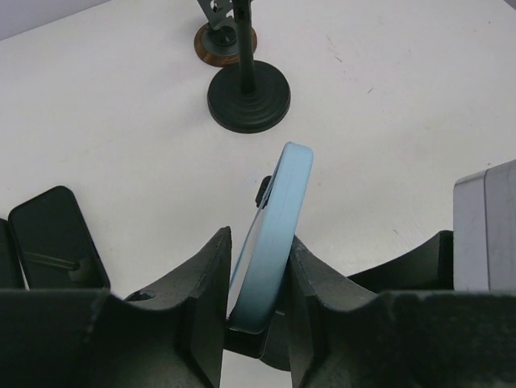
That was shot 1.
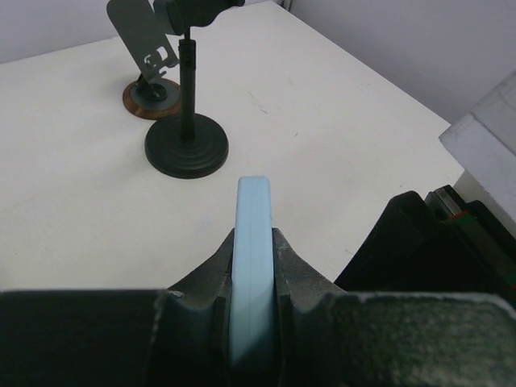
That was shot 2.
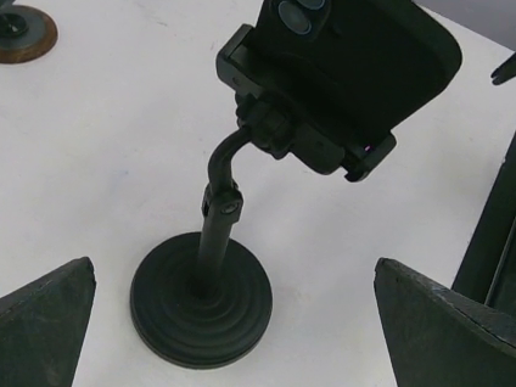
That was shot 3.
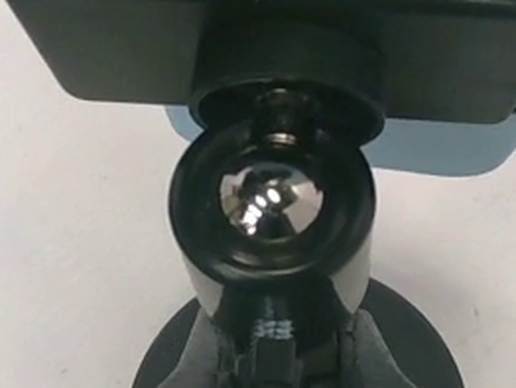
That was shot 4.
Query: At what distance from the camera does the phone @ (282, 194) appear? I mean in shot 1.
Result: 12.2 cm.
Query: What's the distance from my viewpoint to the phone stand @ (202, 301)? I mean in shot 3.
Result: Its depth is about 36.0 cm.
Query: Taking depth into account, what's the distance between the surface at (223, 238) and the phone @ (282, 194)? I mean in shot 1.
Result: I'd say 3.0 cm.
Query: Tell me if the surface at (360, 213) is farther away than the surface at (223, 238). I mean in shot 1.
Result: Yes
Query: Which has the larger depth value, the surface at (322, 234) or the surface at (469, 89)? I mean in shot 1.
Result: I think the surface at (469, 89).
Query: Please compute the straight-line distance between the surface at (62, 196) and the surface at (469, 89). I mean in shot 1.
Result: My estimate is 54.6 cm.
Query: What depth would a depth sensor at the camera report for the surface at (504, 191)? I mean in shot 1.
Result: Depth: 8.1 cm.
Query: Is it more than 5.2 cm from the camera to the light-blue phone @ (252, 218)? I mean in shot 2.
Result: Yes
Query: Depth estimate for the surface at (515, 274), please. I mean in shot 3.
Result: Around 44.4 cm.
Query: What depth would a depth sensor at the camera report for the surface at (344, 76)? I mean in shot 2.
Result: 61.5 cm from the camera.
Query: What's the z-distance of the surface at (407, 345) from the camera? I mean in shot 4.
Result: The depth is 25.0 cm.
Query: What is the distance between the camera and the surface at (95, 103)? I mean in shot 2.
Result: 45.2 cm, roughly.
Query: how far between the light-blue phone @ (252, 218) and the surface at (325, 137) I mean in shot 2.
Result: Looks like 41.9 cm.
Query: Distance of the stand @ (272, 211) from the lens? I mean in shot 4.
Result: Looks like 9.8 cm.
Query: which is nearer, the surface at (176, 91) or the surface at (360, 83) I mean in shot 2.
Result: Should be the surface at (176, 91).
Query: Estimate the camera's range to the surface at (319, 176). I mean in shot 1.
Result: 38.6 cm, roughly.
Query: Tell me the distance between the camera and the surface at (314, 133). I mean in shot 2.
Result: The camera is 50.1 cm from the surface at (314, 133).
